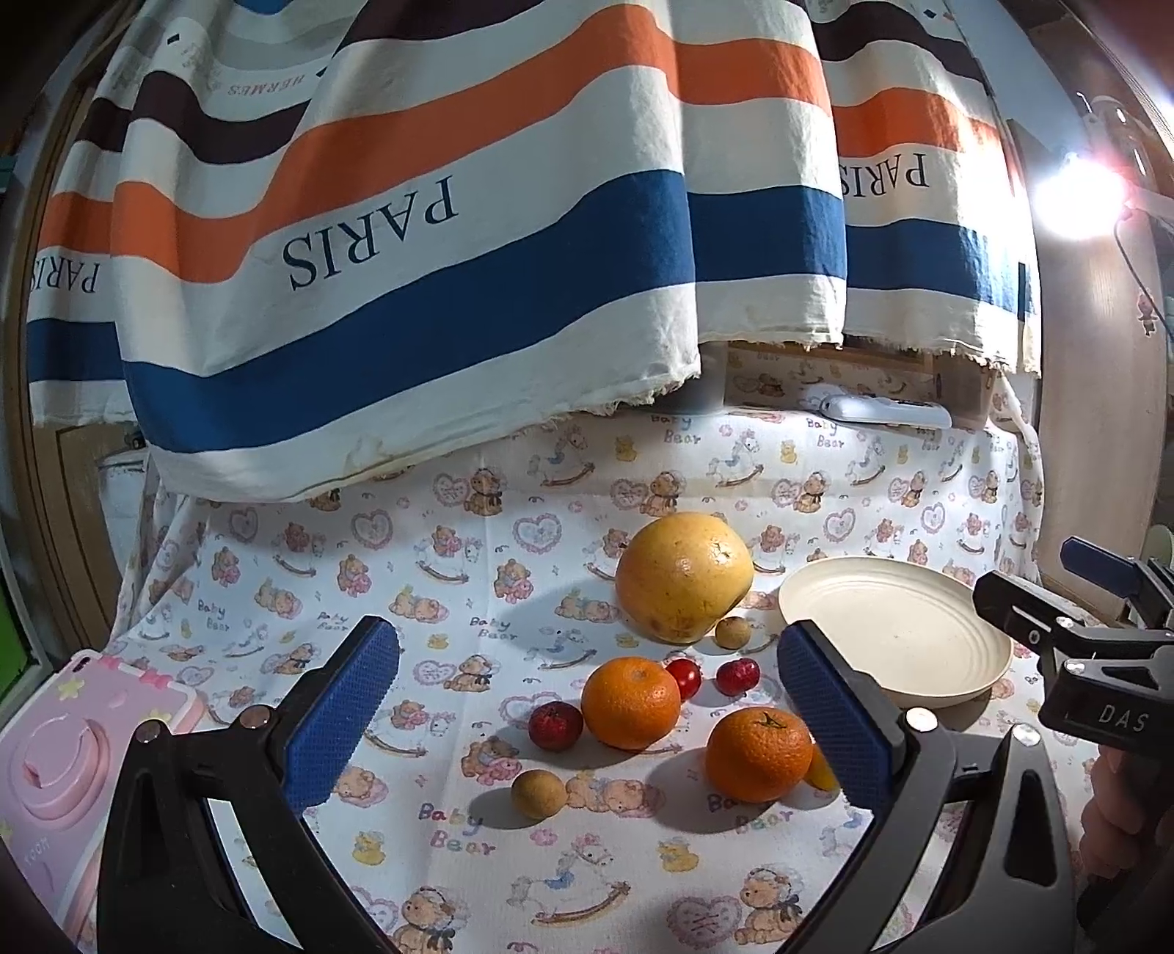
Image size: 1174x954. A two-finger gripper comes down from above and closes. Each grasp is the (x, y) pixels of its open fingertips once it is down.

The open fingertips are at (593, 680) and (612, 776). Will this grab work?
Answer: Yes

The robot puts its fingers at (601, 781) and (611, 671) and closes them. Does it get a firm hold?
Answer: Yes

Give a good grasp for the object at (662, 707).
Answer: [[517, 727], [685, 713]]

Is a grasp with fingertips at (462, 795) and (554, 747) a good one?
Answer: No

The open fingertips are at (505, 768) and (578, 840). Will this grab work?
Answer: Yes

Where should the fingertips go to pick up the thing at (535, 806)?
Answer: [[490, 805], [588, 796]]

